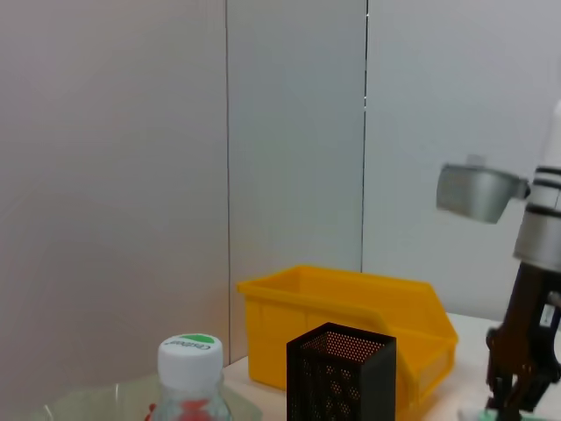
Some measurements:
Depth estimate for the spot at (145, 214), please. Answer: 547 mm.
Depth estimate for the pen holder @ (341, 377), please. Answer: 428 mm.
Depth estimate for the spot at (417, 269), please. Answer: 974 mm.
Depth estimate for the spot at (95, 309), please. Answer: 504 mm.
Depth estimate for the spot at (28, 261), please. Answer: 444 mm.
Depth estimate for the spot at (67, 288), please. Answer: 477 mm.
